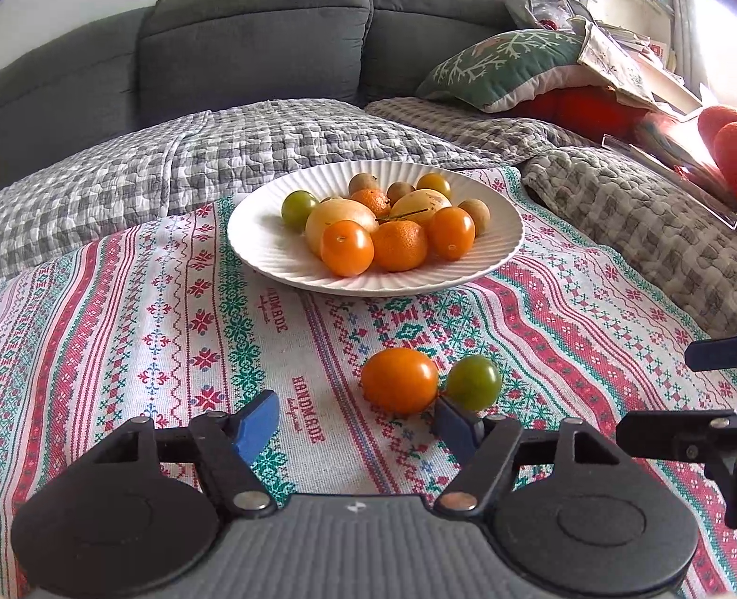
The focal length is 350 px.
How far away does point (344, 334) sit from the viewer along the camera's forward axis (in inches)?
7.59

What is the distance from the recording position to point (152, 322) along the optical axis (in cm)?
19.5

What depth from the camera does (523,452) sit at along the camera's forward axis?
8.4 centimetres

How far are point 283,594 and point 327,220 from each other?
0.21 metres

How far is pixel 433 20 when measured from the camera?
2.346 ft

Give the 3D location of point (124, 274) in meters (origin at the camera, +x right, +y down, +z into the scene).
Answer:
(-0.203, -0.024, 0.241)

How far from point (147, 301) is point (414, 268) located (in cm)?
18.2

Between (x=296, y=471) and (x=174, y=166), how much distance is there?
344 millimetres

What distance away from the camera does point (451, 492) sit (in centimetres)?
6.2

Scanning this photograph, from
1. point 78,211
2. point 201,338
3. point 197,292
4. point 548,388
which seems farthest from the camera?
point 78,211

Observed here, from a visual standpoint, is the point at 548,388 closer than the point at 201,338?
Yes

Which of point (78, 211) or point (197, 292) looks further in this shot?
point (78, 211)

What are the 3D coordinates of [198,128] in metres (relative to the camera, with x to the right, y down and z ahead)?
(-0.285, -0.297, 0.498)

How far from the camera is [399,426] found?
152 millimetres

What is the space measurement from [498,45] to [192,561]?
0.69 meters

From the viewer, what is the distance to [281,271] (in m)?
0.19

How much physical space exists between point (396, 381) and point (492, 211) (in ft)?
0.56

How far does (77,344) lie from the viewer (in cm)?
17.6

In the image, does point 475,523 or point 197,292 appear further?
point 197,292

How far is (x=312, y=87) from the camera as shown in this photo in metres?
0.71

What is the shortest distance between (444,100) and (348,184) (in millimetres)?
511

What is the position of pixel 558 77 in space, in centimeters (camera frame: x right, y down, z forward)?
(31.4, -36.8, 42.9)

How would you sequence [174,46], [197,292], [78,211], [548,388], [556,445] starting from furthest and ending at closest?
[174,46] > [78,211] > [197,292] > [548,388] > [556,445]
